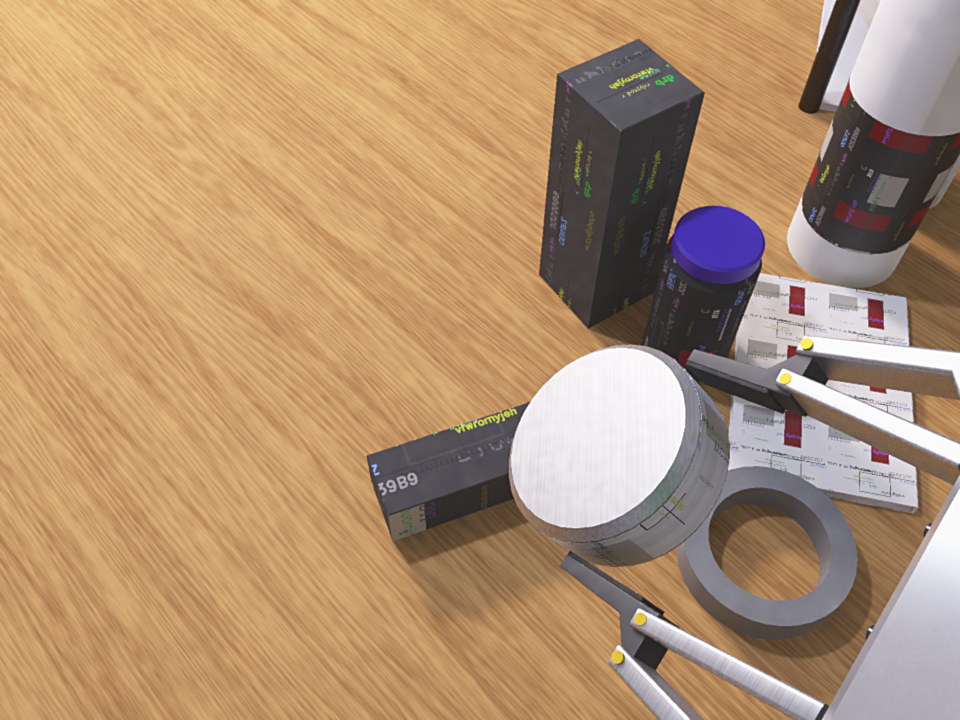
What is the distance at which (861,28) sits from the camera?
91.5 cm

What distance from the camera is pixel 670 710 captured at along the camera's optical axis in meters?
0.30

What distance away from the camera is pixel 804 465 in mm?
633

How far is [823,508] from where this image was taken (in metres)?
0.60

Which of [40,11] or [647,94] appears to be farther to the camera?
[40,11]

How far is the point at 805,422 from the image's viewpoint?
0.65 meters

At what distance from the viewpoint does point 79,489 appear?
62.9 cm

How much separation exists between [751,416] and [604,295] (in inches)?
5.32

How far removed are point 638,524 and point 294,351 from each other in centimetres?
41.4

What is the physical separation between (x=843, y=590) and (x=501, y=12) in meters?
0.65

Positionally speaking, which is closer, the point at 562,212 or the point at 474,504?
the point at 474,504

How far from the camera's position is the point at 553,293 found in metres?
0.73

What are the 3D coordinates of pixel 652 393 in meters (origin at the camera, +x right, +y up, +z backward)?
(0.066, -0.013, -0.356)

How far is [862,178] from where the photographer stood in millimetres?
653

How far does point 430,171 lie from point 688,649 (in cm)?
57.6

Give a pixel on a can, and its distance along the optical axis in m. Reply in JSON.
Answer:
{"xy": [619, 456], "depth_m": 0.350}

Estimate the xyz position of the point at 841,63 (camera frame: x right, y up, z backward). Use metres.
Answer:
(0.342, 0.280, -0.884)
